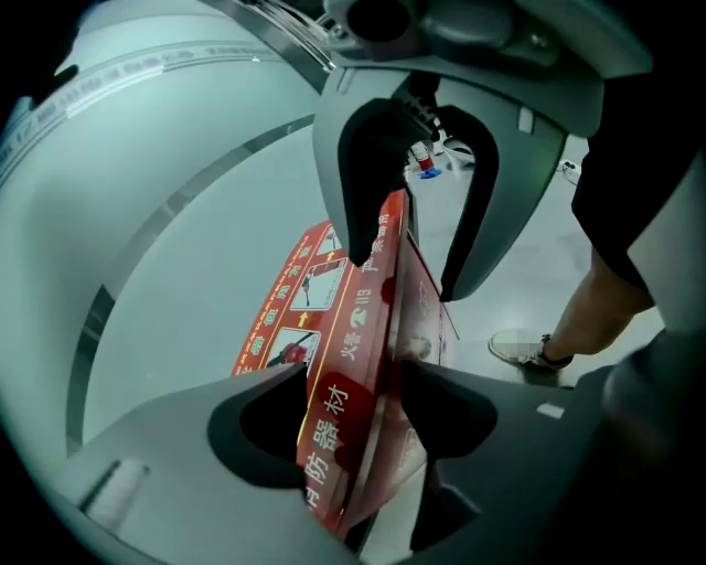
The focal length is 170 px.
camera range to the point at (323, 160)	7.1 centimetres
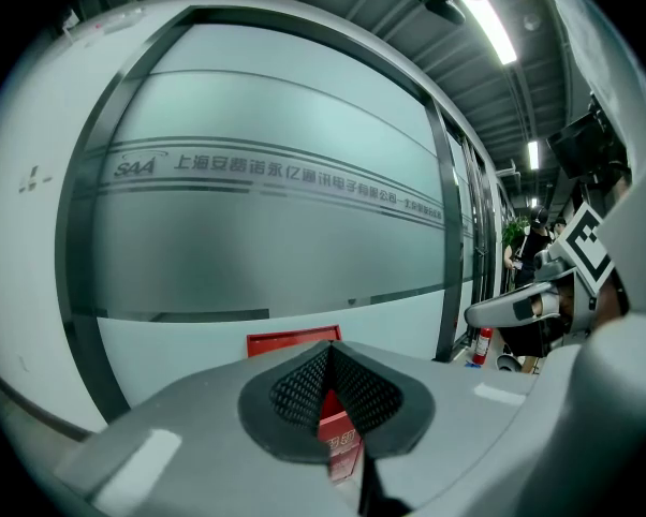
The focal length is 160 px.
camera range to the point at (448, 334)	96.7 centimetres
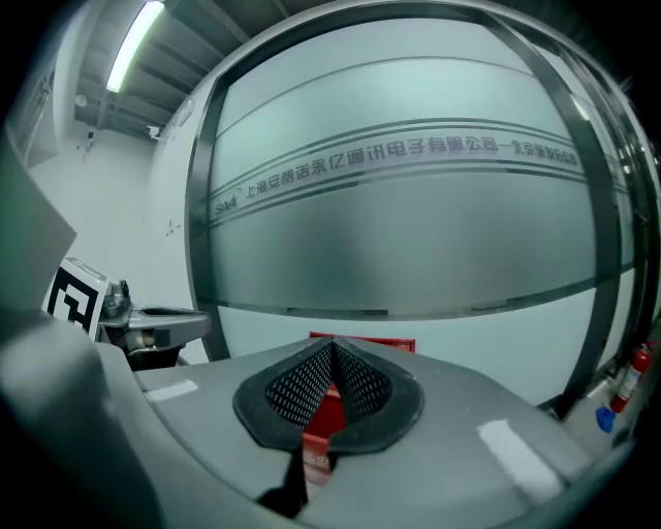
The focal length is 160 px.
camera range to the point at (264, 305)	62.7 centimetres
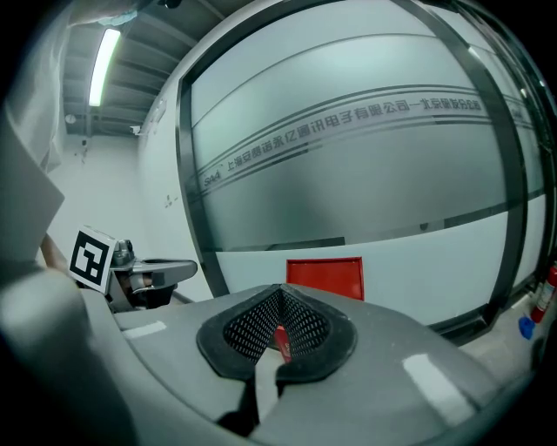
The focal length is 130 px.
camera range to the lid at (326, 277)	58.0 centimetres
